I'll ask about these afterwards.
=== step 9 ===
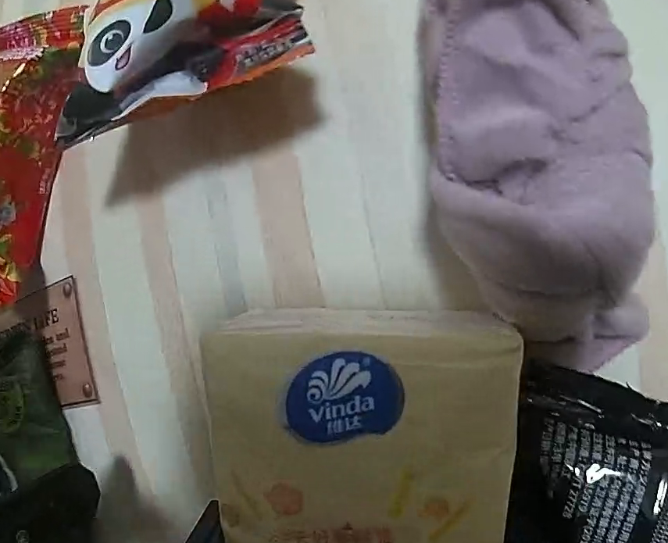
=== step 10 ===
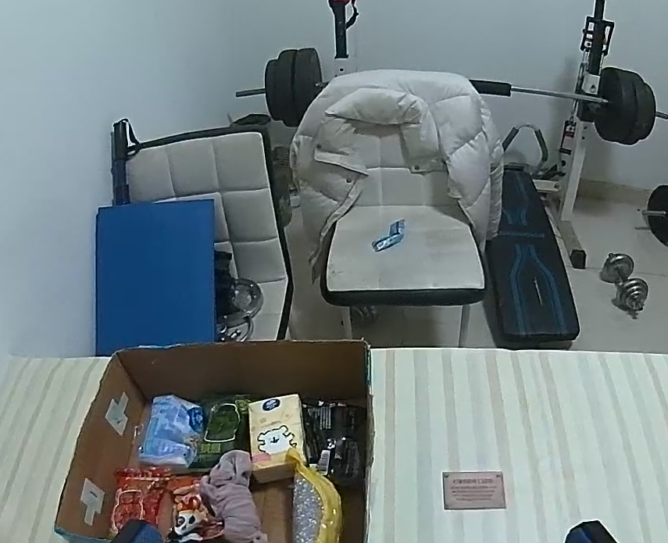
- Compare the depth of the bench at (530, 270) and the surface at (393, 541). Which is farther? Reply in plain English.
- Comparing how far the bench at (530, 270) and the surface at (393, 541) are from the camera, the farther is the bench at (530, 270).
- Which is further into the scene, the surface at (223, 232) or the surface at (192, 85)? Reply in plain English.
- Of the pair the surface at (223, 232) and the surface at (192, 85), the one farther out is the surface at (192, 85).
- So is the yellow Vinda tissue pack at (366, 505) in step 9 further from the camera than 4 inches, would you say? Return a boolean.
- false
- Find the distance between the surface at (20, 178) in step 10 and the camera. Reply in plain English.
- From the look of it, the surface at (20, 178) in step 10 is 31.4 inches from the camera.
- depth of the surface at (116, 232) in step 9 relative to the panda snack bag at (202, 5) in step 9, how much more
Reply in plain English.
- Along the viewing axis, the surface at (116, 232) in step 9 lies beyond the panda snack bag at (202, 5) in step 9 by 2.3 inches.
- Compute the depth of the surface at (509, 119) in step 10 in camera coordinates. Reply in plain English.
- The distance from the camera to the surface at (509, 119) in step 10 is 81.2 inches.
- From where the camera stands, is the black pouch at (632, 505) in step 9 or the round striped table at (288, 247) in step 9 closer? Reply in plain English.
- Between the black pouch at (632, 505) in step 9 and the round striped table at (288, 247) in step 9, the one more in the foreground is the black pouch.
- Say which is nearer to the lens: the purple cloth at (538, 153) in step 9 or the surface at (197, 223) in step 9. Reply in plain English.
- Between the purple cloth at (538, 153) in step 9 and the surface at (197, 223) in step 9, the one that comes first in depth is the purple cloth at (538, 153) in step 9.
